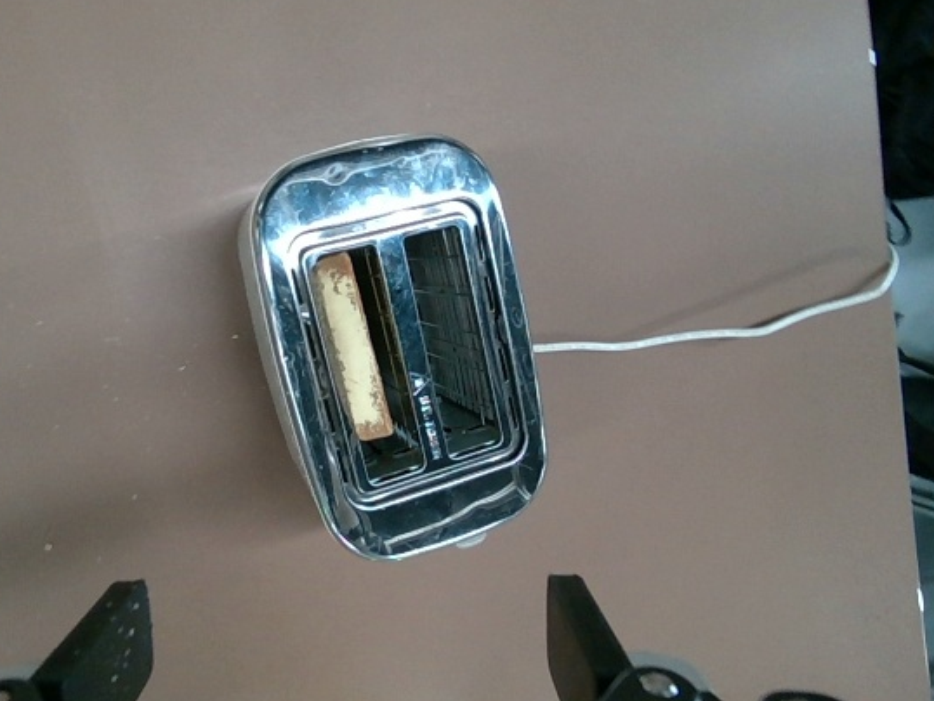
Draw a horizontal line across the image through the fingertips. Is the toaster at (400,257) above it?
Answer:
yes
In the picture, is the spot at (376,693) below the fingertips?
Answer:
yes
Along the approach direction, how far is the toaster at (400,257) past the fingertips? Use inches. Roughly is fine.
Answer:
9
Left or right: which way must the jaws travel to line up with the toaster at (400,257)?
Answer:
right
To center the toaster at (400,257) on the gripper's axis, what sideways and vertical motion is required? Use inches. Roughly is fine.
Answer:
right 1, up 3
